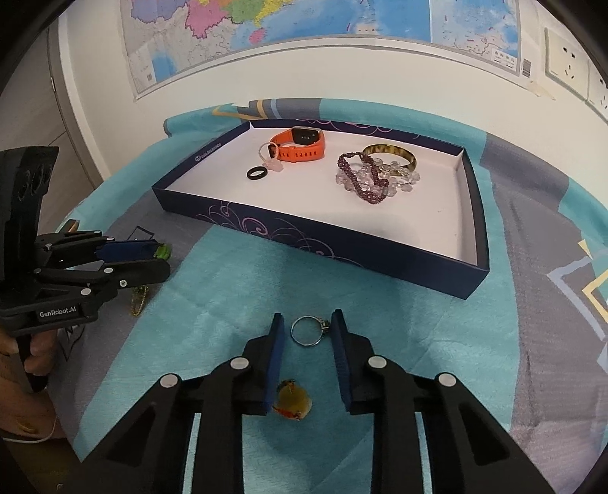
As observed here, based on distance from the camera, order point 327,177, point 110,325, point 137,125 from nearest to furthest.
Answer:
point 110,325
point 327,177
point 137,125

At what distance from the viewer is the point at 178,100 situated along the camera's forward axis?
413mm

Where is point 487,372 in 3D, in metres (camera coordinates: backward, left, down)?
(-0.092, -0.104, 0.063)

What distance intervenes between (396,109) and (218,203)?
0.28 m

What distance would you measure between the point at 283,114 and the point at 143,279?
1.119ft

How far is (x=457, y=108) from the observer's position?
0.728ft

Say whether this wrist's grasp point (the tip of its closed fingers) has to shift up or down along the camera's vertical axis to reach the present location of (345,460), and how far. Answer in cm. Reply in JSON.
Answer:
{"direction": "down", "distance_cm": 5.7}

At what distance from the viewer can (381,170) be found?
0.668 ft

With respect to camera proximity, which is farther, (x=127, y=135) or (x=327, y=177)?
(x=127, y=135)

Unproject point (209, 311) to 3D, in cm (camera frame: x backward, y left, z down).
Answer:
(-13.9, 6.2, 3.2)

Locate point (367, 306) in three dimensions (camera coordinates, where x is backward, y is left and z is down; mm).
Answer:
(-132, -36, 26)

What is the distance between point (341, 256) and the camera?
0.15 m

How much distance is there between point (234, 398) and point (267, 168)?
229 mm

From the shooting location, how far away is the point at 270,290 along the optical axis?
0.477ft

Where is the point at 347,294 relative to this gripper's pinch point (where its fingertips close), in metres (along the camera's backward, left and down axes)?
(-0.009, -0.024, -0.017)

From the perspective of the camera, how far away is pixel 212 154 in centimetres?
25.9

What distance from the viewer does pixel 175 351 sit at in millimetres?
122

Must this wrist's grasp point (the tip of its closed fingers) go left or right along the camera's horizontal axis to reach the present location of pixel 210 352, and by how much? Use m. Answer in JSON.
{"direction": "left", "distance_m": 0.057}

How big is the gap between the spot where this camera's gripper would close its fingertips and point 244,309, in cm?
4.1

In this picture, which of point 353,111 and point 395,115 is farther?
point 353,111

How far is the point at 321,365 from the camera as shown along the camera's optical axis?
113 mm

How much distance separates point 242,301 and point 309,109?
1.052ft

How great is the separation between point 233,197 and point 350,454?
22.3cm

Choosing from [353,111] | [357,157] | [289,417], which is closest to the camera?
[289,417]

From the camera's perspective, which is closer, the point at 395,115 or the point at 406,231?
the point at 406,231

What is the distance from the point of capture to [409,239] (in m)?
0.16

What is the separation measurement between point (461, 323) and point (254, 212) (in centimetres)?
15.2
